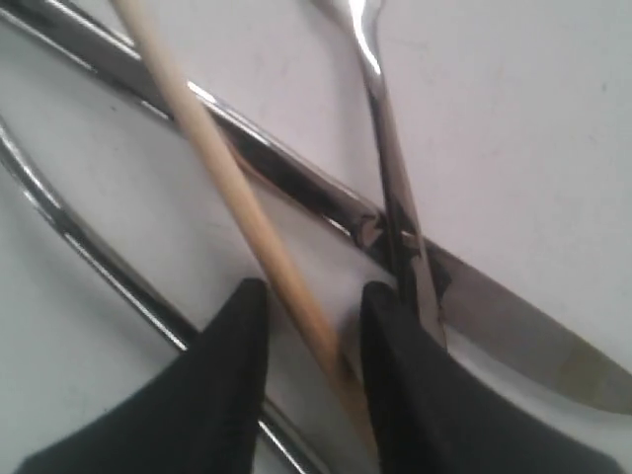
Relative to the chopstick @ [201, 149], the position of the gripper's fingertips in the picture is lower.
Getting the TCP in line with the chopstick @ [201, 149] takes 3 cm to the left and 5 cm up.
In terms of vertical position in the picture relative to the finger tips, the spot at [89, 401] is further down.
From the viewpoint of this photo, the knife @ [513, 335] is 13 cm away.
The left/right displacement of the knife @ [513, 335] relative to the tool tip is 5 cm to the right.
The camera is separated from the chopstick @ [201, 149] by 11 cm.
